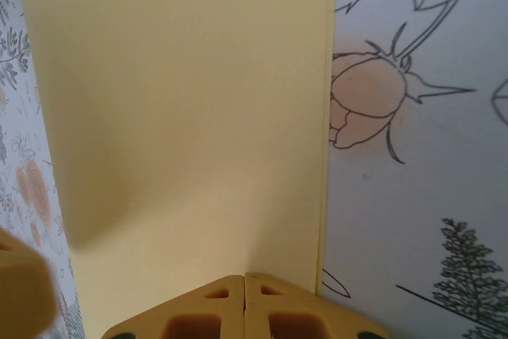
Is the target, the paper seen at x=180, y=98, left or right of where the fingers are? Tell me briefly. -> Going by the photo, left.
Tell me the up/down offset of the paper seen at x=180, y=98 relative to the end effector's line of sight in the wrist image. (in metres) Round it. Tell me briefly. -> 0.04 m up.
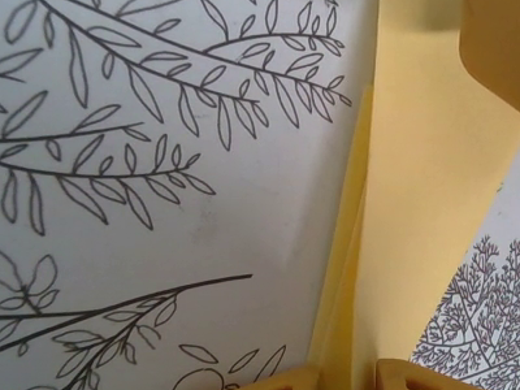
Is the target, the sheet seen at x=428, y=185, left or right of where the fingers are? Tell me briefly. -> Going by the photo, right.
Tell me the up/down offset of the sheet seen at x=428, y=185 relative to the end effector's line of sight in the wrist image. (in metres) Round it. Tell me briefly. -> 0.03 m up.
